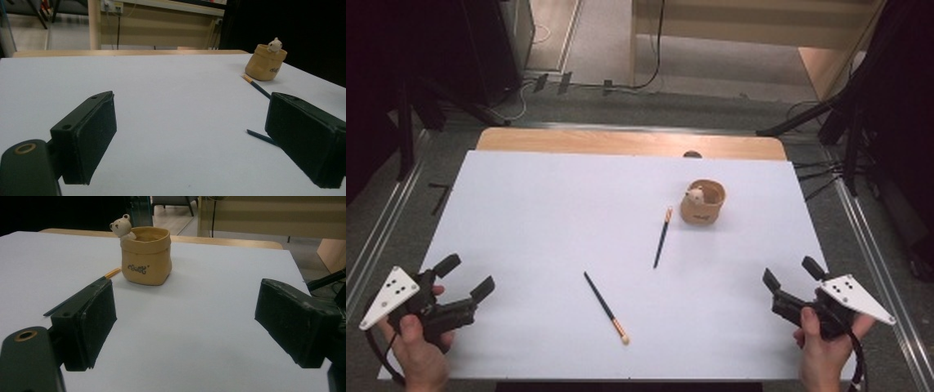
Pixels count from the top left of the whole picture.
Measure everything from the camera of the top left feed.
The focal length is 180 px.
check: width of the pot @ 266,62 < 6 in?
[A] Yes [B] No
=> A
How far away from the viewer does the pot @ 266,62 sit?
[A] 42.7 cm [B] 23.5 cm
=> A
